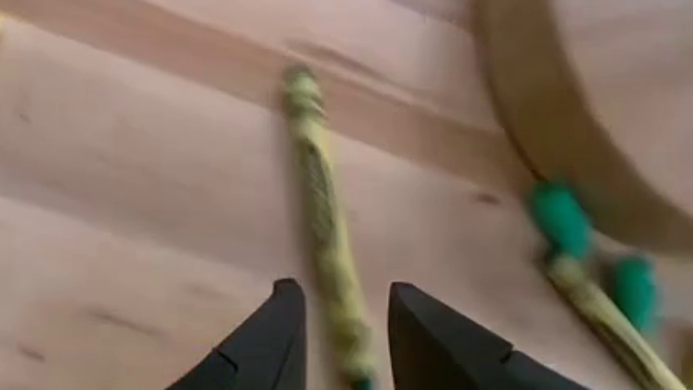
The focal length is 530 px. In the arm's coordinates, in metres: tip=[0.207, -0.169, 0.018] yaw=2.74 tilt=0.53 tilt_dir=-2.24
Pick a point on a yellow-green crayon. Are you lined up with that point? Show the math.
Yellow-green crayon: at (325, 222)
Going straight down, the gripper lands at: (327, 300)
Offset right in the image ≈ 0.000 m
Offset up in the image ≈ 0.022 m
Image right, in the arm's axes = (cos(yaw), sin(yaw)) = (cos(2.74), sin(2.74)) = (-0.920, 0.391)
Image up, in the arm's axes = (-sin(yaw), cos(yaw)) = (-0.391, -0.920)
Move = offset right × image right + offset up × image up = 0.000 × (-0.920, 0.391) + 0.022 × (-0.391, -0.920) = (-0.009, -0.020) m
Goal = tip + move = (0.207, -0.169) + (-0.009, -0.020) = (0.198, -0.189) m
Distance to move = √((-0.009)² + (-0.020)²) = 0.022 m
Lined up (within 0.02 m)? 0.022 ≥ 0.02, so no
